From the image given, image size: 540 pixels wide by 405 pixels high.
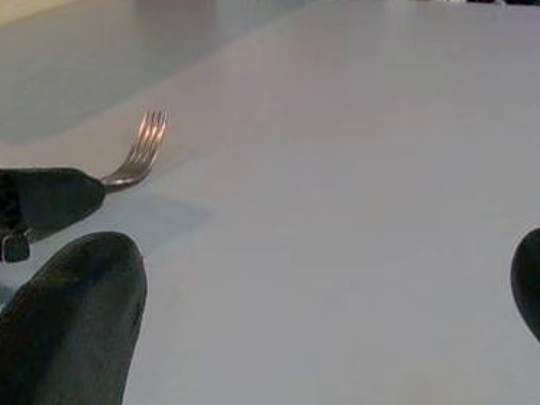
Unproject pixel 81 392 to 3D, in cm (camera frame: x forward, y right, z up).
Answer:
(7.2, -2.3, -2.3)

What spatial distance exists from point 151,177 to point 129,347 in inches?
10.20

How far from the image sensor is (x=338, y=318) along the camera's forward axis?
224mm

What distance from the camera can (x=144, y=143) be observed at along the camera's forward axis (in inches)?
14.41

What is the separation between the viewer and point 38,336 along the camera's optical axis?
0.068 metres

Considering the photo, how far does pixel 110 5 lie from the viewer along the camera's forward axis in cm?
74.6

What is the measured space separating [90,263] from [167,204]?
23.6cm

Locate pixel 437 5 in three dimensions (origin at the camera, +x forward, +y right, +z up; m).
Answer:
(0.601, 0.177, 0.208)

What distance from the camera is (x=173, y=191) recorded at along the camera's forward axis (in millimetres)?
329

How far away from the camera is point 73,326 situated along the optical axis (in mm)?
71

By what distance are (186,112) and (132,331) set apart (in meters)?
0.342

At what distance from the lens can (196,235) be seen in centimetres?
28.7

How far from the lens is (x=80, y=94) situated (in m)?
0.470

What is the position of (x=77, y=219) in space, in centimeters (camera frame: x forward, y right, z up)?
(30.1, -9.9, -0.8)

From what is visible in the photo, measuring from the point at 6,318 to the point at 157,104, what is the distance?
38.7 cm

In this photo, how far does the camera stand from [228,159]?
354 mm
